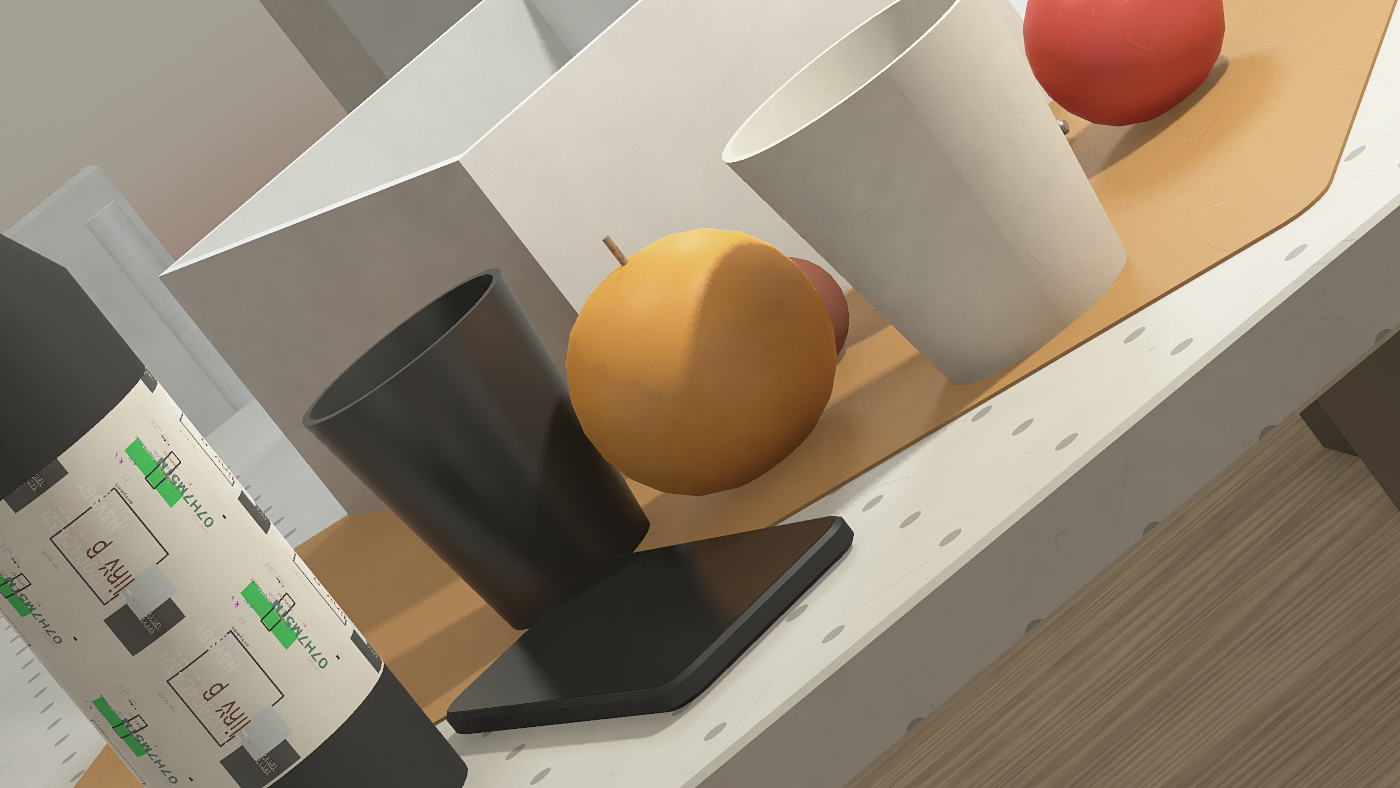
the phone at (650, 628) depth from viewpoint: 1.23m
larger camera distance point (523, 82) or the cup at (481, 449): point (523, 82)
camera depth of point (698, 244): 1.31m
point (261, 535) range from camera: 1.24m
